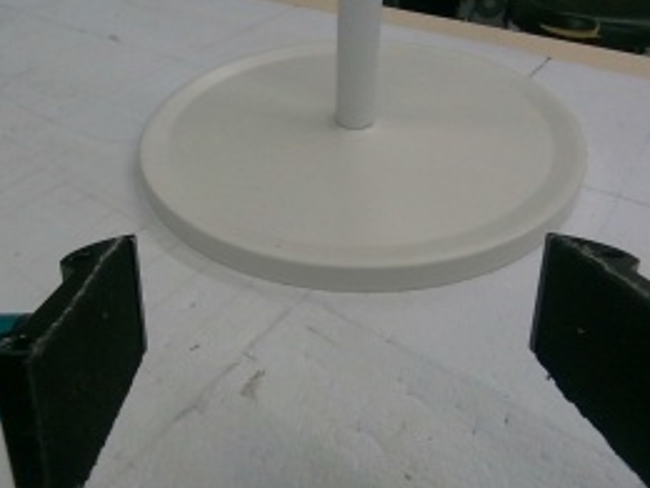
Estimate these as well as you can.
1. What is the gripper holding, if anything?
Nothing
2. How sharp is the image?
Slightly blurry and grainy
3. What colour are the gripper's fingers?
The gripper's fingers are black.
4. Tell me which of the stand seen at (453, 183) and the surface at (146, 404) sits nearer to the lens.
surface at (146, 404)
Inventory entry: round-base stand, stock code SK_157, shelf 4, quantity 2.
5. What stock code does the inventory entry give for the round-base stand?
The stock code is SK_157.
